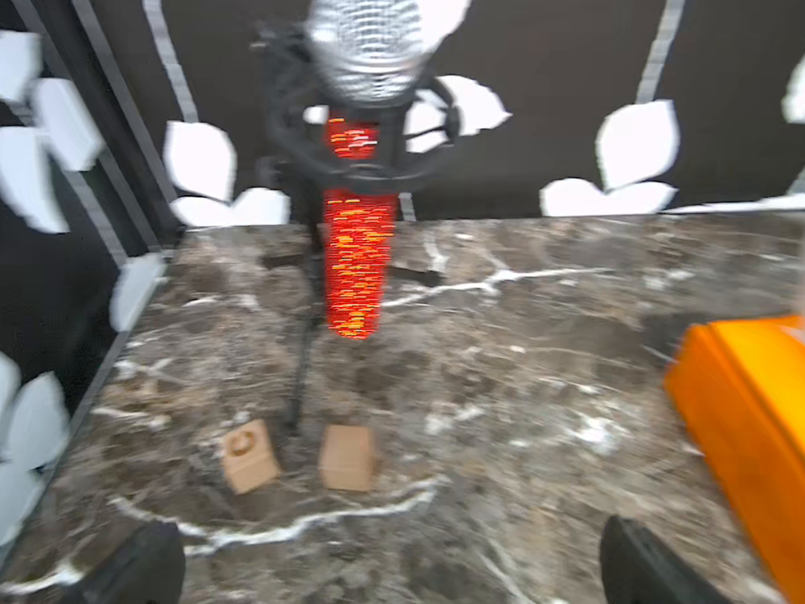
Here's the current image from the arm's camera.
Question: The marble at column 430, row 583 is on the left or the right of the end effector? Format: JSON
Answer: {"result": "right"}

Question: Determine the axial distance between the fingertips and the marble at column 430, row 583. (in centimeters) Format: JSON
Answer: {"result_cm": 9.9}

